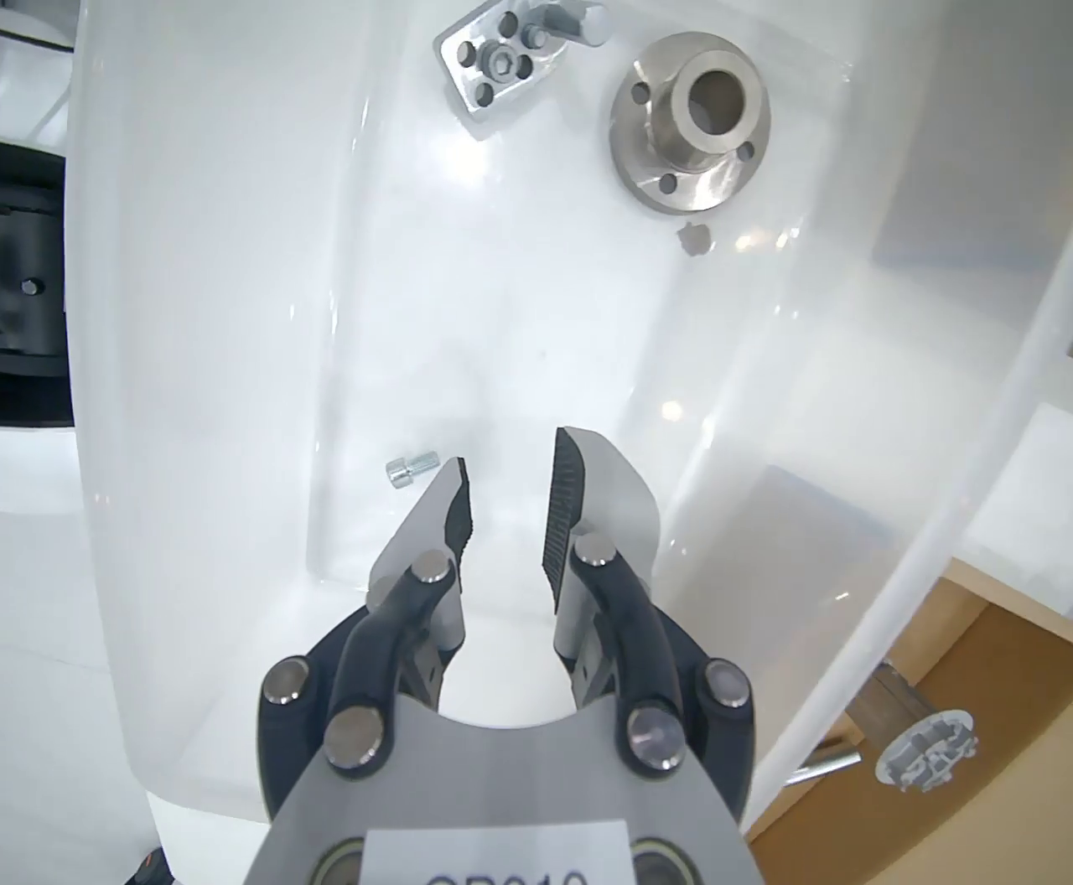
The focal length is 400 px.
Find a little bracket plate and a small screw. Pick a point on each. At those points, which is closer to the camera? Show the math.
Little bracket plate: pixel (496, 62), depth ≈ 12.2 cm
Small screw: pixel (412, 468), depth ≈ 18.2 cm
Depths: 12.2 < 18.2
Closer: little bracket plate
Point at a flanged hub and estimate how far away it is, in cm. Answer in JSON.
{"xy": [690, 142], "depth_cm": 12.3}
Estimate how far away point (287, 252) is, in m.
0.147
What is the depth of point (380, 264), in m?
0.152
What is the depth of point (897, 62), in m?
0.135
